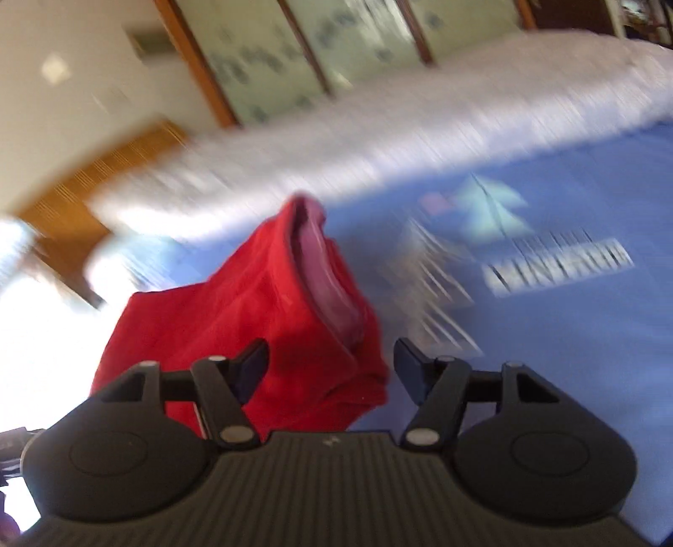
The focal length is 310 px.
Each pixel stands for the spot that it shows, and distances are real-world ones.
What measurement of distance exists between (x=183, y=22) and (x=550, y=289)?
2539 millimetres

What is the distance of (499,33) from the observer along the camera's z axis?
120.7 centimetres

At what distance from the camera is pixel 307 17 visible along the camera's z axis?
145.3cm

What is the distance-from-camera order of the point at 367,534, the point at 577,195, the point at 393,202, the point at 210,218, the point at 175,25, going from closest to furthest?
the point at 367,534, the point at 577,195, the point at 393,202, the point at 210,218, the point at 175,25

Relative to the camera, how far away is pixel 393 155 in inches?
21.67

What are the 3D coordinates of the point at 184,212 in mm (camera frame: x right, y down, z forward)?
(-438, -171, 842)

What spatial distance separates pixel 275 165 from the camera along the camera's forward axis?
795mm

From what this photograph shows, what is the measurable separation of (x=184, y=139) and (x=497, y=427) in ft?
6.225

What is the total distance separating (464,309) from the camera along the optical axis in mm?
276

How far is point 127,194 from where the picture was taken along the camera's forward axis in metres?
1.015

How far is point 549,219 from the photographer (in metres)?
0.305

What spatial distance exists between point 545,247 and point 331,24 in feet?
6.209

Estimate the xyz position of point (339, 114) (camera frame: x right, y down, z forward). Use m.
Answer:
(0.023, -0.510, 0.937)

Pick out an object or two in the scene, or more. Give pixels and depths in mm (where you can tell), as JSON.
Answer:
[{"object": "red pants", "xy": [252, 319]}, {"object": "blue sheet", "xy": [547, 336], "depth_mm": 210}]

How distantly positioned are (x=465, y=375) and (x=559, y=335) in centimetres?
19.4

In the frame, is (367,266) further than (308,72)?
No

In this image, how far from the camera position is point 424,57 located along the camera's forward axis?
4.828 feet

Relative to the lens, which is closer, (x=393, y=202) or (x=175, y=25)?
(x=393, y=202)
